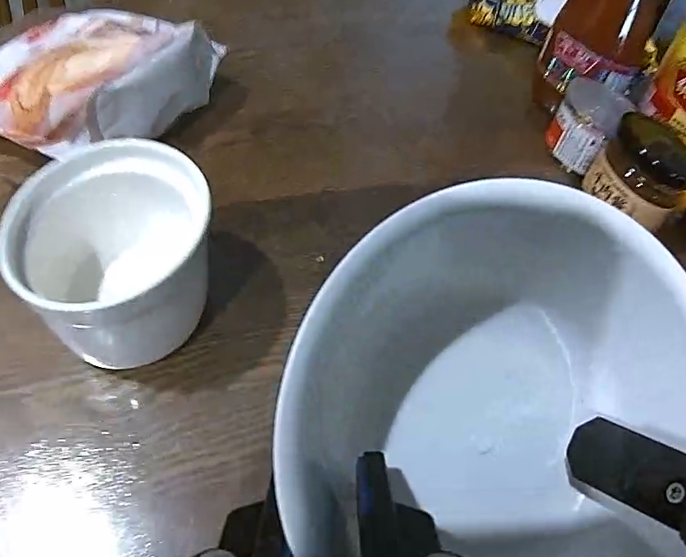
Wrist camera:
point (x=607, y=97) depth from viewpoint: 0.300 metres
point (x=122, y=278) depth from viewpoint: 0.216 metres
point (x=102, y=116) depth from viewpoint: 0.229 metres
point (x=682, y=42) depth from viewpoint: 0.277 metres
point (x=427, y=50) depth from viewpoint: 0.397 metres
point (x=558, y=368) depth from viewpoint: 0.136 metres
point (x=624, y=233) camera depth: 0.109 metres
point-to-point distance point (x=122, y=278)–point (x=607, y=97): 0.322 metres
